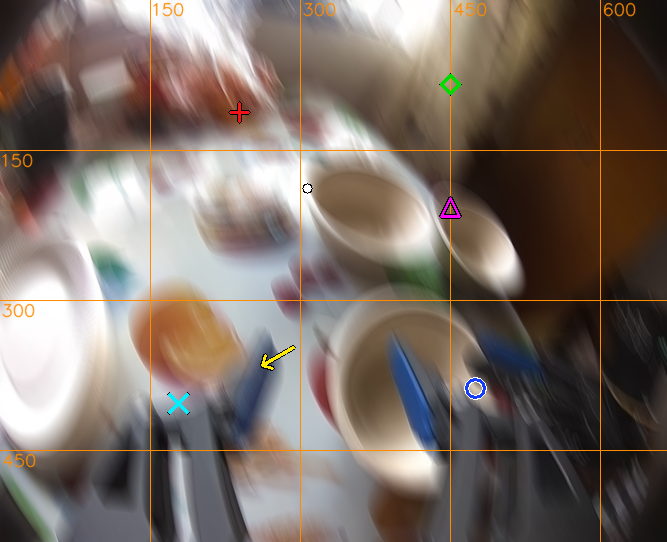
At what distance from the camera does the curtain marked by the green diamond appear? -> 38.4 cm
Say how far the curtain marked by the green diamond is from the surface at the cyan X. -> 66.1 cm
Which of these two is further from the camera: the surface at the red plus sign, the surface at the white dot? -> The surface at the red plus sign
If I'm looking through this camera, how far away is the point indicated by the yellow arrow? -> 9.8 cm
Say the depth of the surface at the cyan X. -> 12.8 cm
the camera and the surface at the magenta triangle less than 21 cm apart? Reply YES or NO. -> NO
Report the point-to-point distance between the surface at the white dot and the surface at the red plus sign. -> 25.4 cm
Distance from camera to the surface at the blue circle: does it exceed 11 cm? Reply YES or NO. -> YES
